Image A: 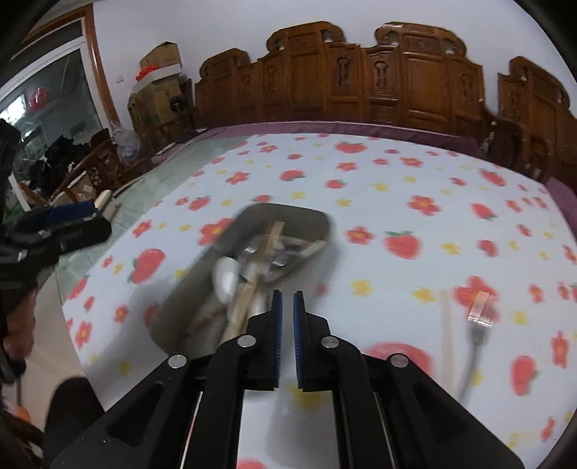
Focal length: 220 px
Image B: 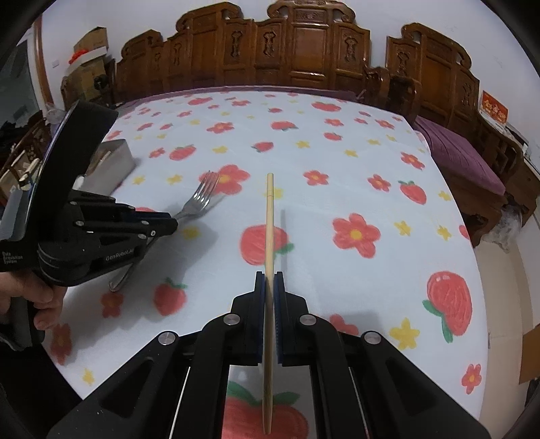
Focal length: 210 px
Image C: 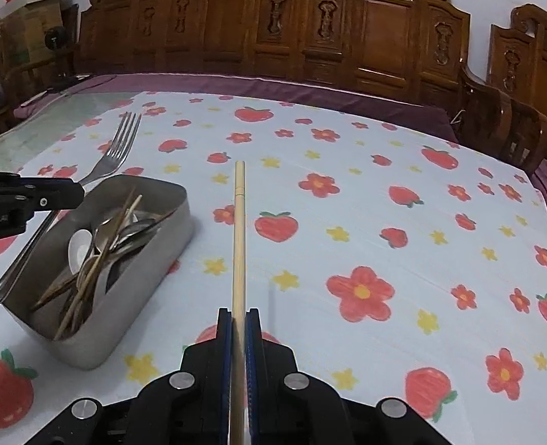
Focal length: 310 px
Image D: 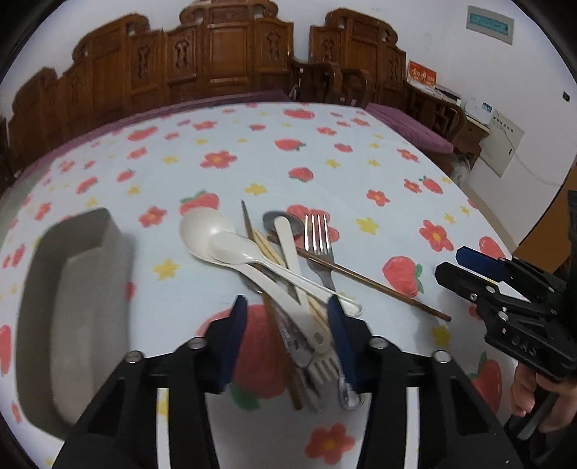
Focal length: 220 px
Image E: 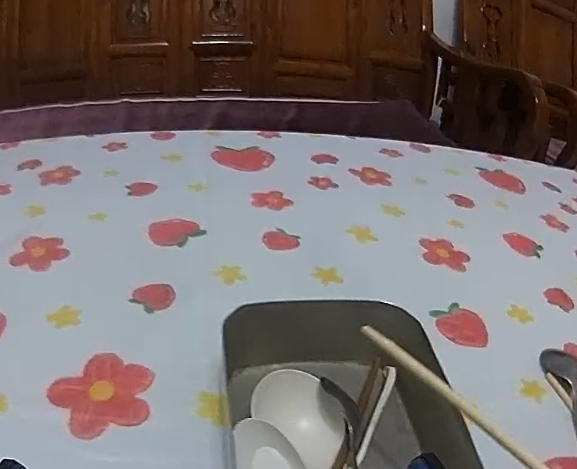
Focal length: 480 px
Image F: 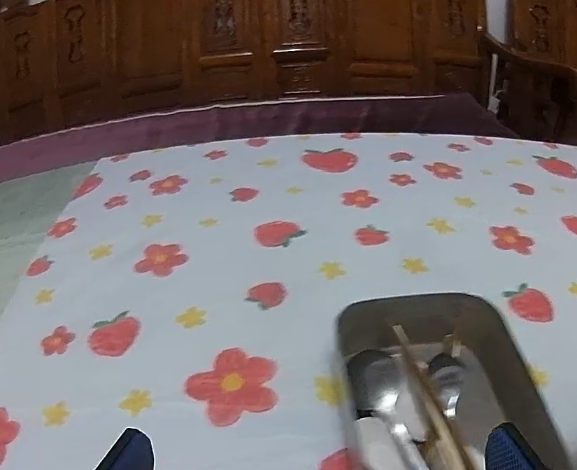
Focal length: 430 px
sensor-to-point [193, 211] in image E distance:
48.2 centimetres
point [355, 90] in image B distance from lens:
92.9 centimetres
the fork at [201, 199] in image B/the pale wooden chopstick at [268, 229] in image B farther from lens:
the fork
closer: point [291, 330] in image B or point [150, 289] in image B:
point [291, 330] in image B
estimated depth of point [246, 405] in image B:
11.2 centimetres
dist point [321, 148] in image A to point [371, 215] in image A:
29.4 centimetres
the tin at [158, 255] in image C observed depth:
27.7 centimetres
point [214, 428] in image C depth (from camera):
6.2 centimetres
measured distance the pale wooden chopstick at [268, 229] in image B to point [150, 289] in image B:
13.1 centimetres
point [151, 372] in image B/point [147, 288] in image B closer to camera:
point [151, 372] in image B
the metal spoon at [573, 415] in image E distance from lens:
30.1 centimetres
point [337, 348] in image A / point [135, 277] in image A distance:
35.7 centimetres
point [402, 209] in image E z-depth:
53.7 centimetres
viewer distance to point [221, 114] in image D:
45.0 centimetres
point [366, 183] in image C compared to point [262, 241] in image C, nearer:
point [262, 241] in image C
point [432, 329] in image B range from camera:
13.4 centimetres
